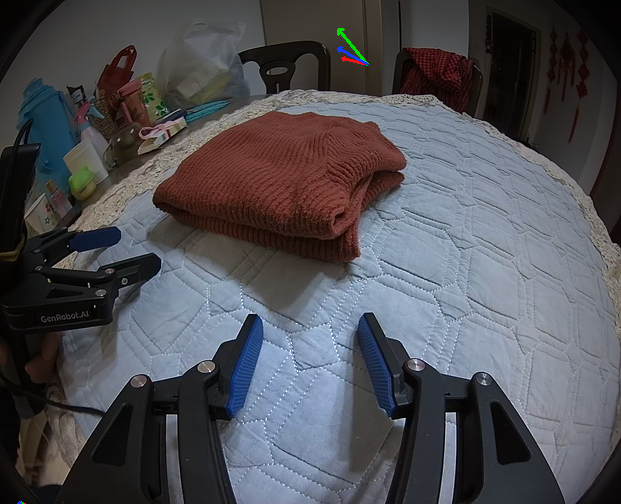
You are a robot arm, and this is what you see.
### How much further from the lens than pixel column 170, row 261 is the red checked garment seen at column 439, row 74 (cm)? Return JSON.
{"value_cm": 41.0}

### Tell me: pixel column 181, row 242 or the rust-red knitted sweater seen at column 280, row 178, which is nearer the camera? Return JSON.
{"value": "rust-red knitted sweater seen at column 280, row 178"}

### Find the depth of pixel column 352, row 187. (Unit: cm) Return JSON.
{"value_cm": 13.9}

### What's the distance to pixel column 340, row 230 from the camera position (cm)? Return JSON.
{"value_cm": 12.3}

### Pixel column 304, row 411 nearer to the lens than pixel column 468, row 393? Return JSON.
{"value": false}

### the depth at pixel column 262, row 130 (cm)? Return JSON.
{"value_cm": 20.3}

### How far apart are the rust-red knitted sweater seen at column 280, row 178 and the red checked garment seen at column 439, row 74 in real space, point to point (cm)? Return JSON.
{"value_cm": 90.0}

